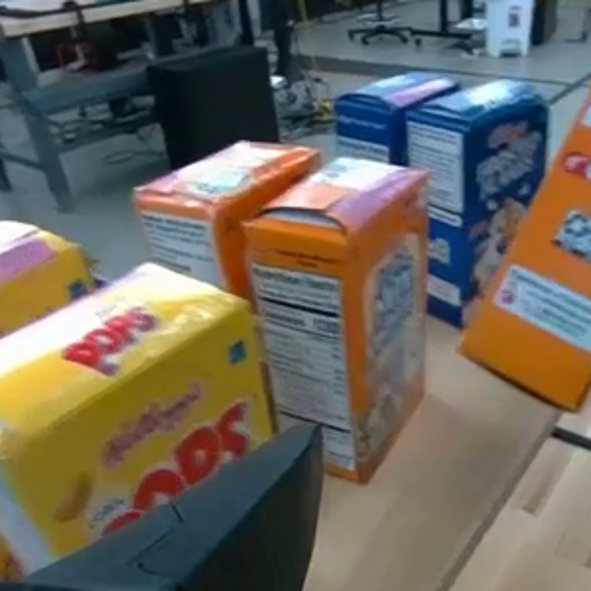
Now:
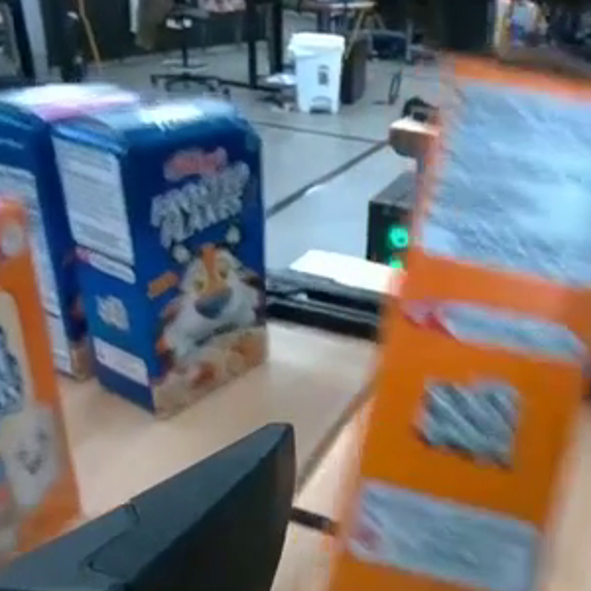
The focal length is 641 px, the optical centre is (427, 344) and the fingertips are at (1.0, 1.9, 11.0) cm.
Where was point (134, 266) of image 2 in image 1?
[462, 215]
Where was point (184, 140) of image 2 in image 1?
[504, 117]
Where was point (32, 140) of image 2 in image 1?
[391, 123]
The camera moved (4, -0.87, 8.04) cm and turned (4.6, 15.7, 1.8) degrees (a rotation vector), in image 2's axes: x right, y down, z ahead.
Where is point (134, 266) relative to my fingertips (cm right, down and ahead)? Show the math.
In image 1: (462, 215)
Lens distortion: small
With the camera's turn undone = (462, 215) rotated by (-4.6, -15.7, -1.8) degrees = (281, 267)
Disparity in x = 281 - 134 = 147 px
Pixels from centre = 281 - 427 = -146 px
Depth = (focal length * move right - pixels from centre * move ahead) / disparity = (641 * 4 - (-146) * 8.04) / 147 = (2564 - (-1173.84)) / 147 = 3737.84 / 147 = 25.4 cm
Right of the camera = (x - centre x) * depth / focal length = (134 - 427) * 25.4 / 641 = -11.6 cm
Down from the camera = (y - centre y) * depth / focal length = (266 - 344) * 25.4 / 641 = -3.1 cm
From the fingertips = (right, down, depth) - fingertips = (-11.6, -3.1, 25.4) - (1.0, 1.9, 11.0) = (-12.6, -5.0, 14.4) cm
Would closing now pinch that exact spot? no
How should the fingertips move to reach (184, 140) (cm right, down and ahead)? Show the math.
In image 1: (504, 117)
Lens distortion: small
With the camera's turn undone = (504, 117) rotated by (-4.6, -15.7, -1.8) degrees = (321, 173)
Disparity in x = 321 - 184 = 137 px
Pixels from centre = 321 - 427 = -106 px
Depth = (focal length * move right - pixels from centre * move ahead) / disparity = (641 * 4 - (-106) * 8.04) / 137 = (2564 - (-852.24)) / 137 = 3416.24 / 137 = 24.9 cm
Right of the camera = (x - centre x) * depth / focal length = (184 - 427) * 24.9 / 641 = -9.4 cm
Down from the camera = (y - centre y) * depth / focal length = (140 - 344) * 24.9 / 641 = -7.9 cm
From the fingertips = (right, down, depth) - fingertips = (-9.4, -7.9, 24.9) - (1.0, 1.9, 11.0) = (-10.4, -9.8, 13.9) cm
Would closing now pinch that exact spot? no
